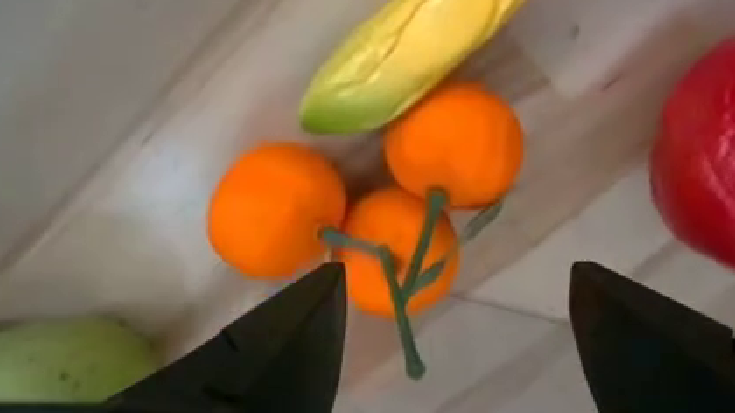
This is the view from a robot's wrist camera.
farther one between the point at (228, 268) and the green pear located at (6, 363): point at (228, 268)
